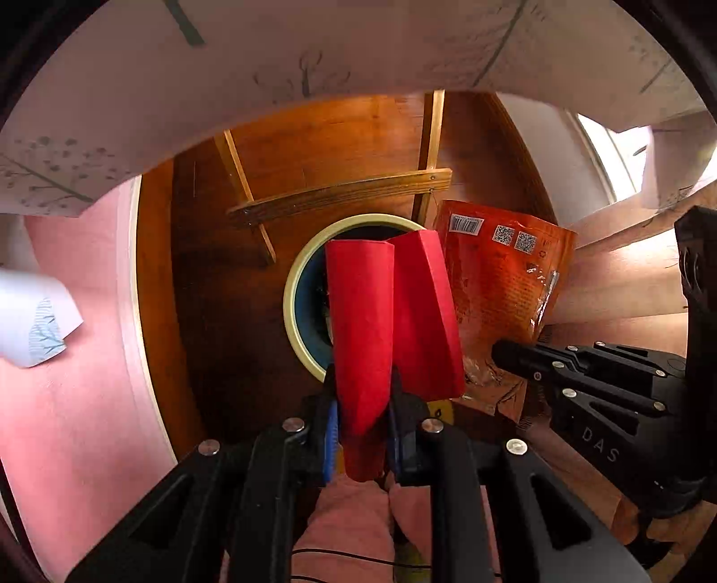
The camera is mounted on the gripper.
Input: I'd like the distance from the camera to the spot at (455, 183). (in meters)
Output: 0.623 m
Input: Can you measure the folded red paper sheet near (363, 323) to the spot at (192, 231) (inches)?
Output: 25.8 in
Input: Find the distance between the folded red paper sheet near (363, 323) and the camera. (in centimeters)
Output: 8.6 cm
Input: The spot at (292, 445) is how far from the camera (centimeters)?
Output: 7.1 cm
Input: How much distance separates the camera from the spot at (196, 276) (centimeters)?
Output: 56.4 cm
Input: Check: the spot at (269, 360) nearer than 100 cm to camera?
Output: yes
